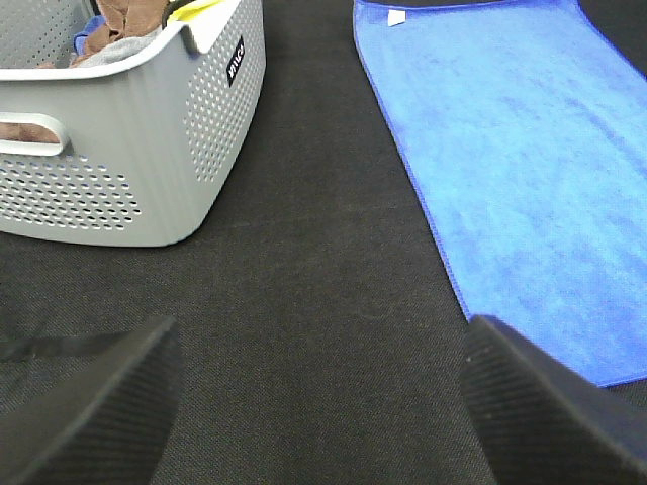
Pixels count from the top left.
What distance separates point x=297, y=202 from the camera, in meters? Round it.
About 0.49 m from the camera.
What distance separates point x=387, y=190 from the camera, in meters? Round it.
About 0.50 m from the camera.
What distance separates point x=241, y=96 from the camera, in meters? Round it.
About 0.51 m from the camera.
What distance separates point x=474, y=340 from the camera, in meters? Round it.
About 0.11 m from the camera.
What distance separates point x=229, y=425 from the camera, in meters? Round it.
About 0.35 m from the camera.
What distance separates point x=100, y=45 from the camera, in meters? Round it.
About 0.53 m from the camera.
